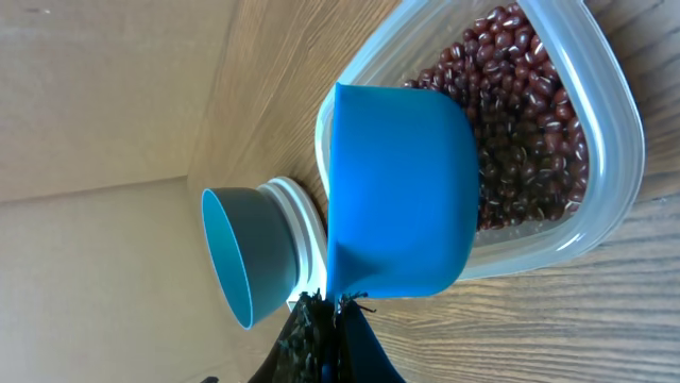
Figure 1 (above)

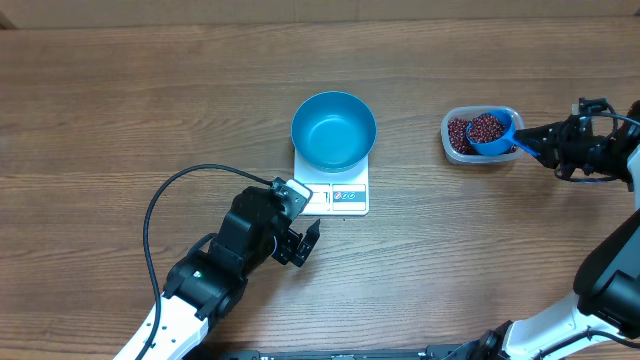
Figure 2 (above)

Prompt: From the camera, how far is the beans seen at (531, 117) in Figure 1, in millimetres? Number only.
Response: 140

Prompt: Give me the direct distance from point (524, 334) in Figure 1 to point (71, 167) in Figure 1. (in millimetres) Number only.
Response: 980

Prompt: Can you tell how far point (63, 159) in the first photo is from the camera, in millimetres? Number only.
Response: 769

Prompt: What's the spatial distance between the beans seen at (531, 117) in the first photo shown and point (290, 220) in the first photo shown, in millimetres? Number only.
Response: 277

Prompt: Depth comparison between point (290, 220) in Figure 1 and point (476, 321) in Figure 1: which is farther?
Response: point (290, 220) in Figure 1

